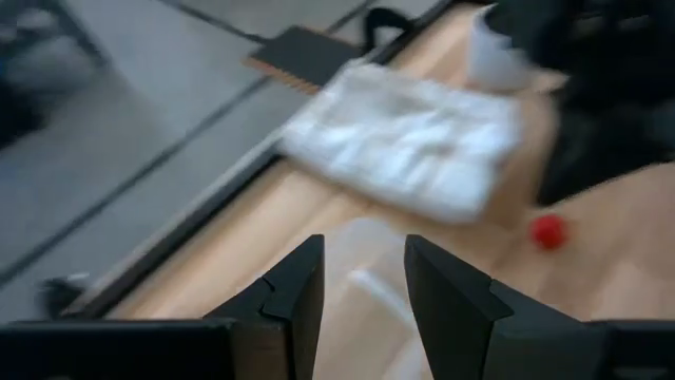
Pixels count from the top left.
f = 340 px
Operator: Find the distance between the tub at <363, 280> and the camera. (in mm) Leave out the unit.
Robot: 337
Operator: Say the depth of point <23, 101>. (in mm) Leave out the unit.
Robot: 2234
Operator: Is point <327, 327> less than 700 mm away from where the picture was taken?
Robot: yes
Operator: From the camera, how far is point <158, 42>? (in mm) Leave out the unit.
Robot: 2573
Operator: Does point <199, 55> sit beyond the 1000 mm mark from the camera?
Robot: yes
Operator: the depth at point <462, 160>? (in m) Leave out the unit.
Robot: 0.361
